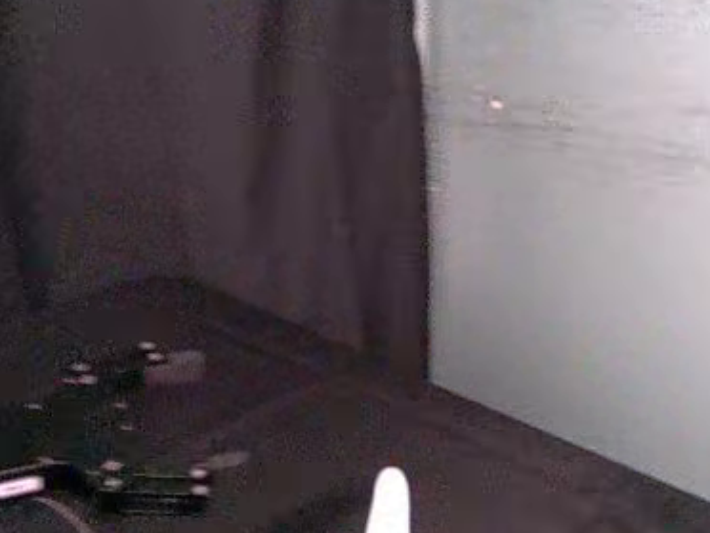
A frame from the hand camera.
From the camera, how far is the surface at column 359, row 180?
=> 93.0 cm.
Tell me the distance from the viewpoint to the surface at column 661, row 96.
=> 73.5 cm.
How far back is the surface at column 663, row 446 relative to the surface at column 199, row 478, as seen by the camera?
=> 47.7 cm.
Tell me the distance from the camera to the surface at column 638, row 283.
=> 80.6 cm.
Where along the depth axis is the surface at column 655, row 188, counting from the camera?
=> 76.4 cm.
From where this photo was taken, how far away is the surface at column 571, row 235?
=> 84.6 cm.
